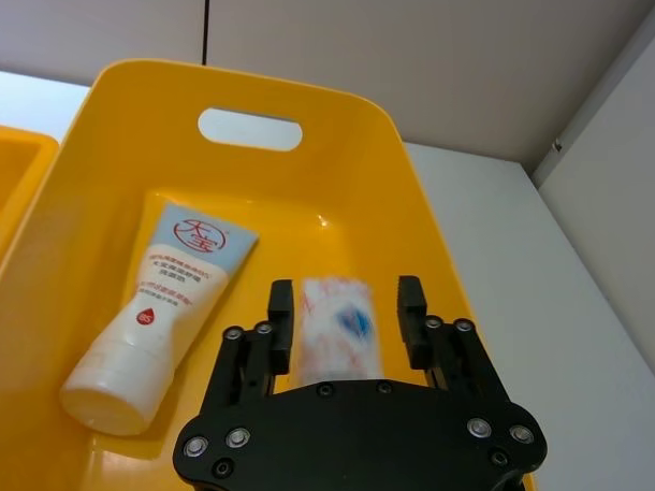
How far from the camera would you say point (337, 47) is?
1.275ft

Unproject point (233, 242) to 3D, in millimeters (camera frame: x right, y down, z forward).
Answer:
(-65, -2, 293)

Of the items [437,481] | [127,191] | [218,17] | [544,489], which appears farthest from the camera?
[218,17]

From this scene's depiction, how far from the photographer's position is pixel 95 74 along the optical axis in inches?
16.07

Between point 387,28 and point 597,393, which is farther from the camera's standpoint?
point 387,28

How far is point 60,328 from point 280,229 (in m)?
0.170

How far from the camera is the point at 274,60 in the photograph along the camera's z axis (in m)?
0.397

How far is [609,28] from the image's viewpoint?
14.71 inches

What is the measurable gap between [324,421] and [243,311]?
0.580 ft

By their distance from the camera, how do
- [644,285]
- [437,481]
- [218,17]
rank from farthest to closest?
[218,17]
[644,285]
[437,481]

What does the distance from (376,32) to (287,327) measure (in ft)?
1.054

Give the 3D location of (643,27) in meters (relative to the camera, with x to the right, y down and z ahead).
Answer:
(0.268, -0.185, 0.350)

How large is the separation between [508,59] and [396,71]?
10.7 cm

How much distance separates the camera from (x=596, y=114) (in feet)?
1.280

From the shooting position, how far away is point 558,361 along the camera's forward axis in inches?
11.73

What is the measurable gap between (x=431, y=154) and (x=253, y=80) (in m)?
0.245

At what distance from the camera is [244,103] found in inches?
11.05

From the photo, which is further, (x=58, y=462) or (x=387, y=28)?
(x=387, y=28)

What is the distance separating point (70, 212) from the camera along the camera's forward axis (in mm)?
197

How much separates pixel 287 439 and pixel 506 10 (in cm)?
40.0

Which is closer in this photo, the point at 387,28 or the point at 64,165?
the point at 64,165

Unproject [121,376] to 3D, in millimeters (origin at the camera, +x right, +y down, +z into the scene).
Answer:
(-93, 60, 192)

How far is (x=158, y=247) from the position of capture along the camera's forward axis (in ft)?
0.865
